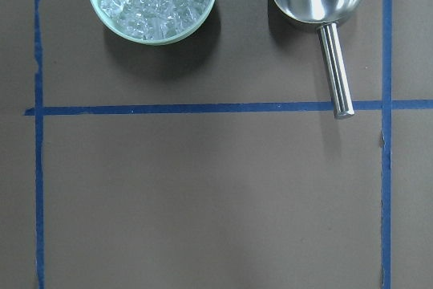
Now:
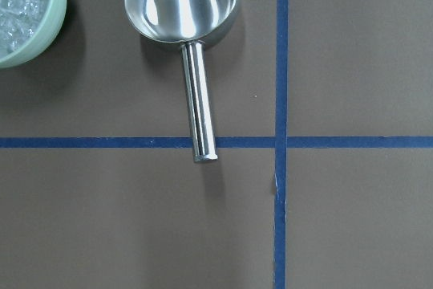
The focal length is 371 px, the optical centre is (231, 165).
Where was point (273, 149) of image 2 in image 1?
[380, 111]
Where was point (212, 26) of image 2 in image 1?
[337, 10]
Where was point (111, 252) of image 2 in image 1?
[246, 197]
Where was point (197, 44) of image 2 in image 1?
[333, 24]
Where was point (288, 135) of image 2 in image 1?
[392, 99]
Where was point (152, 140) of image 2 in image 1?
[279, 104]
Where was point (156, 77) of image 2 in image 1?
[282, 53]
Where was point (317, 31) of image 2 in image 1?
[416, 15]
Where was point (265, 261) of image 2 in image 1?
[375, 200]
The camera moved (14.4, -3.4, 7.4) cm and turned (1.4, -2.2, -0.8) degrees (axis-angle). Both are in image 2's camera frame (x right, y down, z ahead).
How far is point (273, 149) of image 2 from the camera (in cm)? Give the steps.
Match in image 1: (380, 111)
Lens distortion: small
Corrected for the turn = (380, 111) rotated by (-1.4, 2.2, 0.8) degrees = (397, 122)
Shift in x = 397 − 273 = 124 px
Pixels from centre = 397 − 231 = 166 px
Depth = (focal length × move right − pixels from centre × move ahead) / shift = (371 × 14.4 − 166 × 7.4) / 124 = (5342.4 − 1228.4) / 124 = 4114 / 124 = 33.2 cm
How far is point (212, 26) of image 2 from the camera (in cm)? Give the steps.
Match in image 1: (337, 10)
Lens distortion: small
Corrected for the turn = (337, 10) rotated by (-1.4, 2.2, 0.8) degrees = (354, 20)
Shift in x = 354 − 212 = 142 px
Pixels from centre = 354 − 231 = 123 px
Depth = (focal length × move right − pixels from centre × move ahead) / shift = (371 × 14.4 − 123 × 7.4) / 142 = (5342.4 − 910.2) / 142 = 4432.2 / 142 = 31.2 cm
